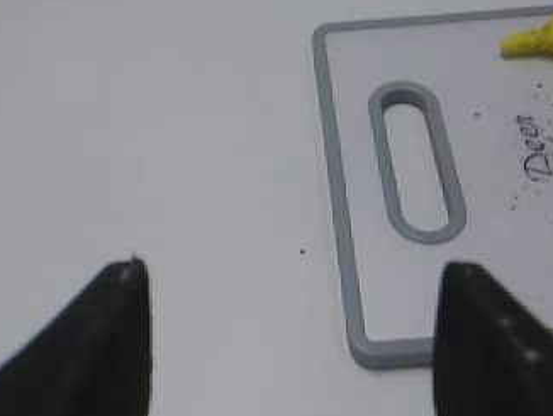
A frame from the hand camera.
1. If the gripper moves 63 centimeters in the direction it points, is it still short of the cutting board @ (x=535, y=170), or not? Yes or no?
No.
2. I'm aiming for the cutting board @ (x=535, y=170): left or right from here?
Right.
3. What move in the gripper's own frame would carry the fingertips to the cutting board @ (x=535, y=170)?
13.3 centimeters to the right; 11.6 centimeters down; 30.4 centimeters forward.
